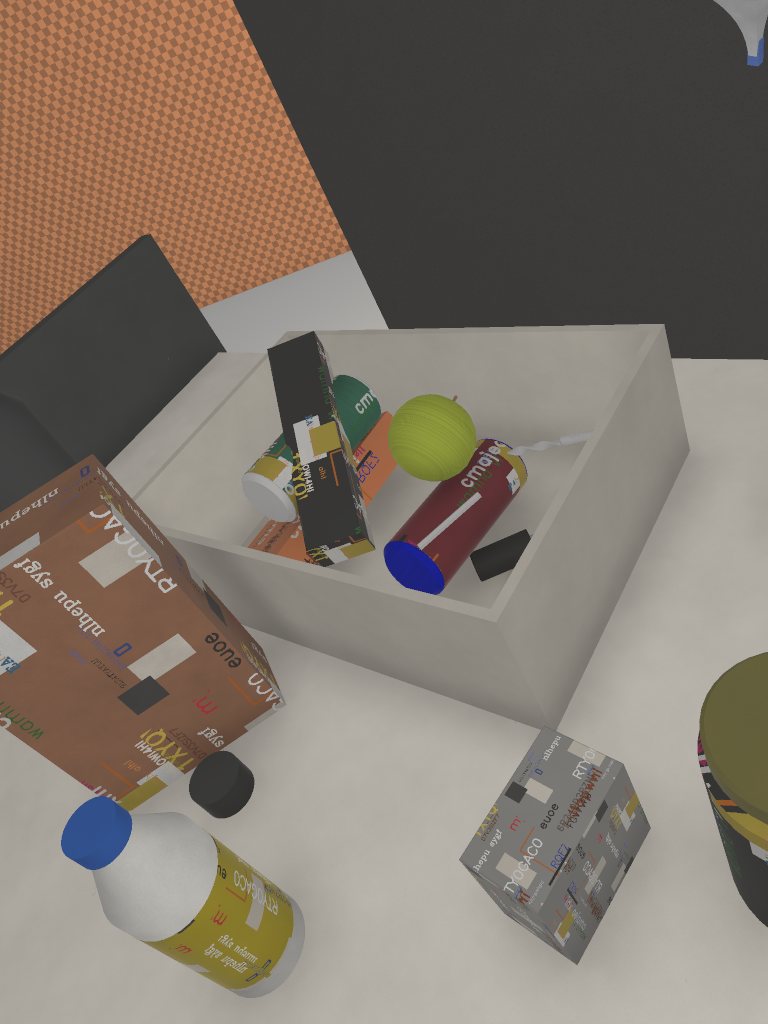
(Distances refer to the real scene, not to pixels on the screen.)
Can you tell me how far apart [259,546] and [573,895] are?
385 millimetres

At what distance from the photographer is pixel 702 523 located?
550mm

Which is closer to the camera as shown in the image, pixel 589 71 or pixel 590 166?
pixel 589 71

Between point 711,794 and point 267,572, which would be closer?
point 711,794

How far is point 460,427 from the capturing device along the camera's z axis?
55.6 cm

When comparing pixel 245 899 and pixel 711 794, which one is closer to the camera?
pixel 711 794

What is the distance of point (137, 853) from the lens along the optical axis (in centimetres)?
36.9

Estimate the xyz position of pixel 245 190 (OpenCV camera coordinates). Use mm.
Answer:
(-554, -1286, 3078)

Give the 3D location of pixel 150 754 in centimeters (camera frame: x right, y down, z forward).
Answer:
(-17.0, 17.6, 55.9)

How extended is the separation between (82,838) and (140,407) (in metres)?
0.746

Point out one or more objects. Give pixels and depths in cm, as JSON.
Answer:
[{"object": "box", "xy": [117, 643], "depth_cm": 50.0}]

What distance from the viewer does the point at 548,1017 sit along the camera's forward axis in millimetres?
380

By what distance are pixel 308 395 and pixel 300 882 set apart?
35.4 centimetres

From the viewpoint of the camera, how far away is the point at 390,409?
2.504 feet

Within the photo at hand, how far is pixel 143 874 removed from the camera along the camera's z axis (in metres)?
0.369

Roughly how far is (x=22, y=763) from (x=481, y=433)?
0.500 m

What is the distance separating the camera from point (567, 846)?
0.358m

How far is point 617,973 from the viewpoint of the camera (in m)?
0.381
